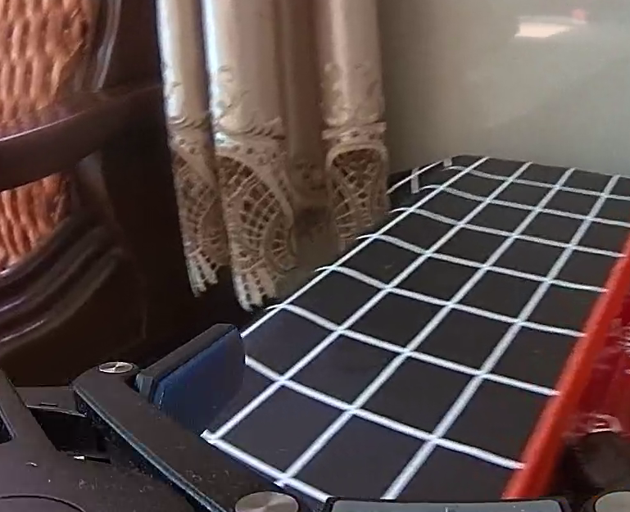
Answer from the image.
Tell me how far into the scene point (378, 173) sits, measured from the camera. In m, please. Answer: Roughly 0.559m
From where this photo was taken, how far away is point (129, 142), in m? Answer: Roughly 0.593m
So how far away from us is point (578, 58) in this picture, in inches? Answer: Roughly 18.1in
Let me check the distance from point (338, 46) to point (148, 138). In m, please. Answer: Roughly 0.220m
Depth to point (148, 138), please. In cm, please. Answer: Roughly 59.9cm
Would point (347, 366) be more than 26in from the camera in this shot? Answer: No
